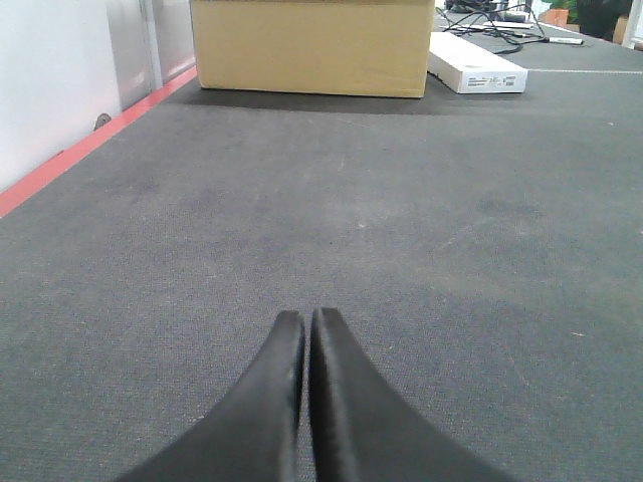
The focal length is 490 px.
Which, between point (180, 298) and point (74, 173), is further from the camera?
point (74, 173)

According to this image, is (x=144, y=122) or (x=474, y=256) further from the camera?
(x=144, y=122)

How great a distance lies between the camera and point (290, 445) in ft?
0.22

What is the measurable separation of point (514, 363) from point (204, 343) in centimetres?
21.2

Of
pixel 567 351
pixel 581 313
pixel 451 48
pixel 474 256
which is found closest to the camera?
pixel 567 351

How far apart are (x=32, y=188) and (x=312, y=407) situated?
574mm

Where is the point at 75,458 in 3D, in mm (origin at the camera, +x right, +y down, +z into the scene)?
(-127, 131, 271)

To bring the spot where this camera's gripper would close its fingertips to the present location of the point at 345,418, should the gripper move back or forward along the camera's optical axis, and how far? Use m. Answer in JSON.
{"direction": "back", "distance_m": 0.046}

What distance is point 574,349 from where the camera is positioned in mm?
349

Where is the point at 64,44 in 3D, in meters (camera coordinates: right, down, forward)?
(-0.371, -0.262, 0.759)

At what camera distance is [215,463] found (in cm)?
6.0

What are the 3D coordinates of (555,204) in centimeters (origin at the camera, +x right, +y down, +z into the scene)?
(27.4, -1.5, 56.2)

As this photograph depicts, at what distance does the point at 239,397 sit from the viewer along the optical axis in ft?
0.26

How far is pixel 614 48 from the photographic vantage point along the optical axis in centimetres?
157.9

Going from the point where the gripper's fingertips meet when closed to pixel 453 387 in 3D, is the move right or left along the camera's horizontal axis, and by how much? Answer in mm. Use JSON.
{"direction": "right", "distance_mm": 91}

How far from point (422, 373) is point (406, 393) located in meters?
0.02

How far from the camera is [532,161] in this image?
68.4cm

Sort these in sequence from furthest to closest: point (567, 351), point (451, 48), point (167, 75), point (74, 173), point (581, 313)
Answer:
point (451, 48)
point (167, 75)
point (74, 173)
point (581, 313)
point (567, 351)

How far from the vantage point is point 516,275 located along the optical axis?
0.43 metres

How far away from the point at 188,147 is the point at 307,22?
1.264 ft

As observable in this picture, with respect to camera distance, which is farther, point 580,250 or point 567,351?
point 580,250

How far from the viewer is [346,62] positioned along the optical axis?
97.0 cm

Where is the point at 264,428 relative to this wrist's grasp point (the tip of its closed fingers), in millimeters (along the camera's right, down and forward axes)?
(-7, -1, -50)

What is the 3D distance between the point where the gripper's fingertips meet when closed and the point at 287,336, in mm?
19

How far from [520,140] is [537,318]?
18.16 inches

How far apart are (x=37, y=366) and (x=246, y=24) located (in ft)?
2.58

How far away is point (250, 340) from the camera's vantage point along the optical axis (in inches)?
13.91
